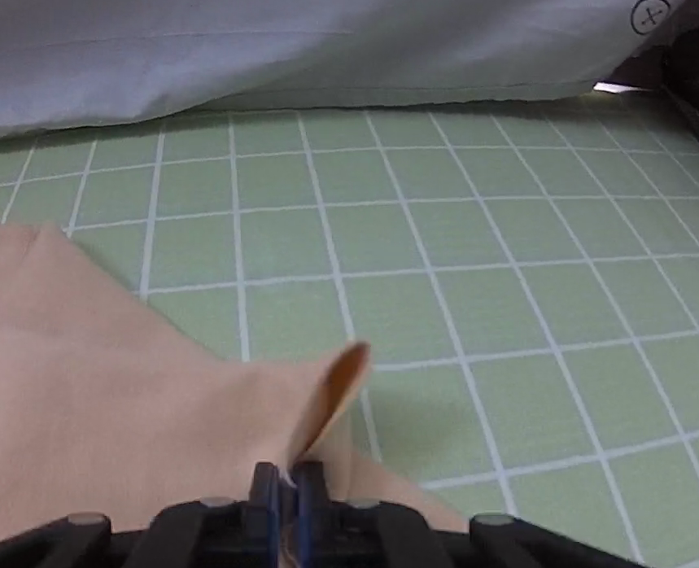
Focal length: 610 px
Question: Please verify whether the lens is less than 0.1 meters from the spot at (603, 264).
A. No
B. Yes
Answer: A

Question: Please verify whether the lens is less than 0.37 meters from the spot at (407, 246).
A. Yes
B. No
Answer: A

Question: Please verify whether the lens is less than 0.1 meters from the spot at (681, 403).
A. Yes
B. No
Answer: B

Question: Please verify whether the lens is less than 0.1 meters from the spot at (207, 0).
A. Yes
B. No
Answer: B

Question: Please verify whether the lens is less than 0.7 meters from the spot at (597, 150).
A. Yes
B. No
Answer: A

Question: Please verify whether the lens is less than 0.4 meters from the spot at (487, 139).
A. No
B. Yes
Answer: B

